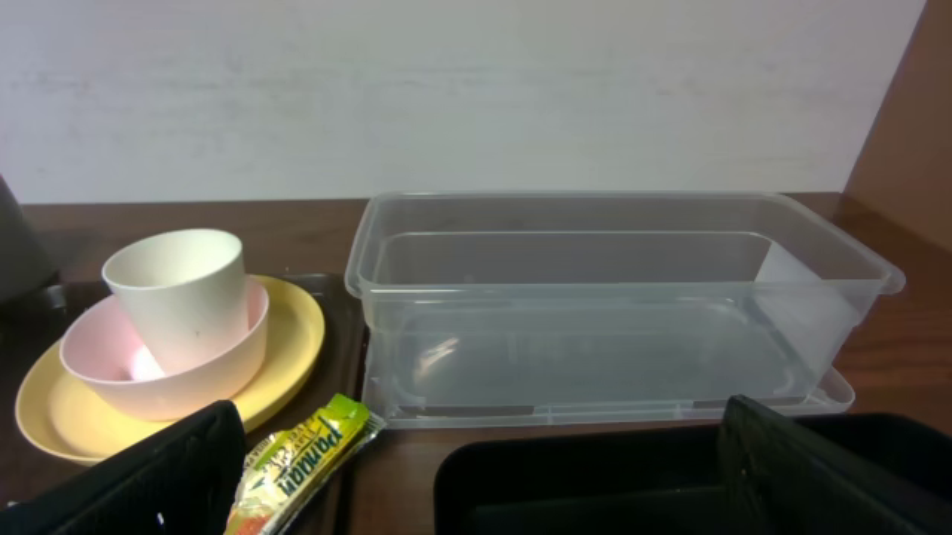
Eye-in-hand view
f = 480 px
**Laying a cloth over one half of the frame, right or left, which half leaves the white cup covered?**
Left

**Is the statement 'the white cup is to the right of the gripper, as the camera sees it' false or true?**
False

